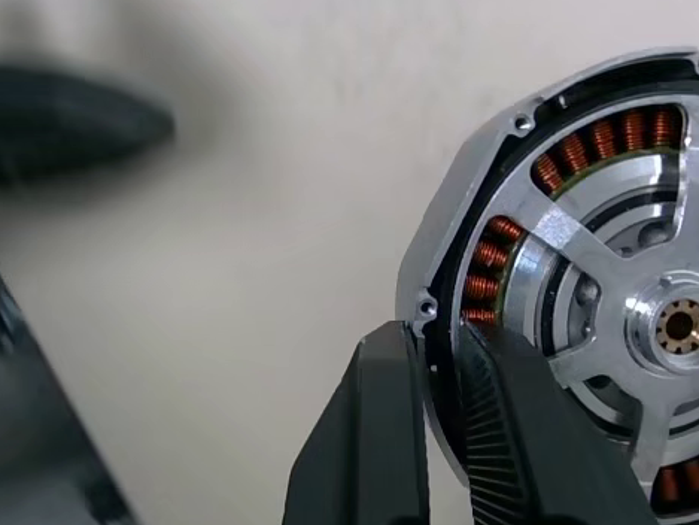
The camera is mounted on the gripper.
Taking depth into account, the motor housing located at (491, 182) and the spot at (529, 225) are 9 millimetres apart.
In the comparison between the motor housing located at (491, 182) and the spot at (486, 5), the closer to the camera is the motor housing located at (491, 182).
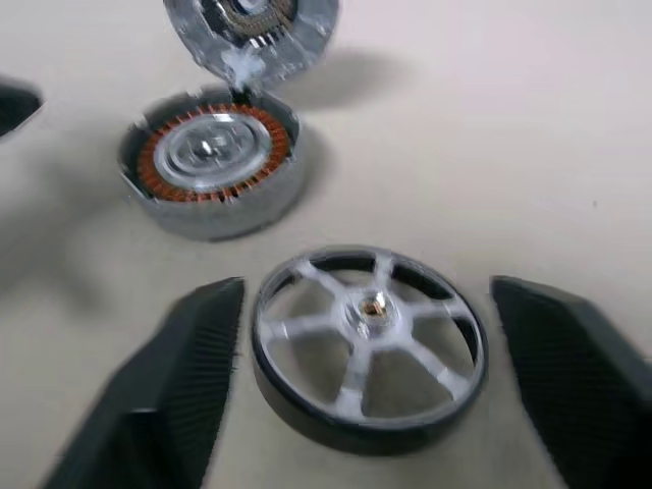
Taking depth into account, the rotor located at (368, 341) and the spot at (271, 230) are 78 millimetres apart.
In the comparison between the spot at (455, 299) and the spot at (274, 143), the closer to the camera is the spot at (455, 299).
